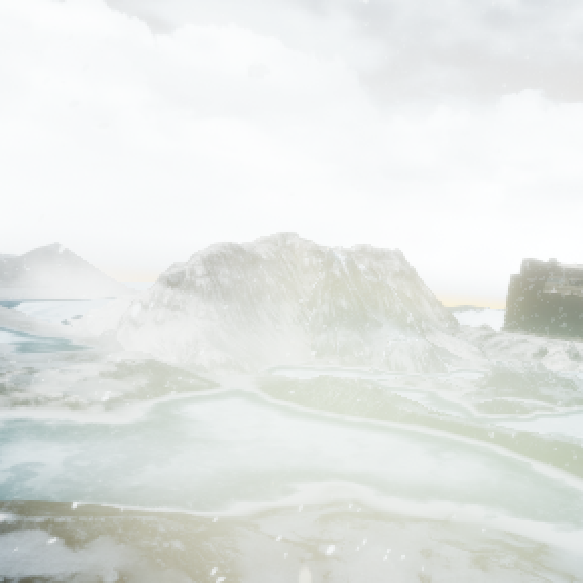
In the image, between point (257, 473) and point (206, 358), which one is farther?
point (206, 358)

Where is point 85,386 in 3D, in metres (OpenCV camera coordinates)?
(-6.29, 3.10, 21.51)

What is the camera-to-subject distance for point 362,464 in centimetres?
1659

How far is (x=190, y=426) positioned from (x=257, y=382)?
18.4 ft

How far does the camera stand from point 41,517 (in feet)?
33.8

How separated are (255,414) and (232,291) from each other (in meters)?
10.8

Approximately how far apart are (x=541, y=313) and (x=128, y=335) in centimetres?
2523

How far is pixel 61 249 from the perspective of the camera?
203 feet

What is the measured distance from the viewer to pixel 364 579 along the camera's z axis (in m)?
9.73

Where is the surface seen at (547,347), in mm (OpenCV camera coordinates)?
(14584, 3293, 34620)

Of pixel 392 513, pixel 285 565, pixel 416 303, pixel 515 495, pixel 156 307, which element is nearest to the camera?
pixel 285 565

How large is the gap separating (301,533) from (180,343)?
17075 mm

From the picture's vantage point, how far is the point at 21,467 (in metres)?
15.7

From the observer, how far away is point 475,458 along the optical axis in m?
17.2

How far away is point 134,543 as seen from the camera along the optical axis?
969cm

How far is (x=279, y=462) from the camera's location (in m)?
16.5

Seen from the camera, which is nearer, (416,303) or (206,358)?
(206,358)

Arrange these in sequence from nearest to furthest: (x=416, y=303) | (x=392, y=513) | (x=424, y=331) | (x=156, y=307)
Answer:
(x=392, y=513), (x=156, y=307), (x=424, y=331), (x=416, y=303)

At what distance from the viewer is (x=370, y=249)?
40.4 meters

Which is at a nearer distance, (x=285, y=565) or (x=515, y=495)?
(x=285, y=565)

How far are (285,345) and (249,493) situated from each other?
17.0 m

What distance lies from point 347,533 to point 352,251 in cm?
3006

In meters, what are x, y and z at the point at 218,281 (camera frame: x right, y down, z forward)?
(-3.13, -0.33, 30.92)
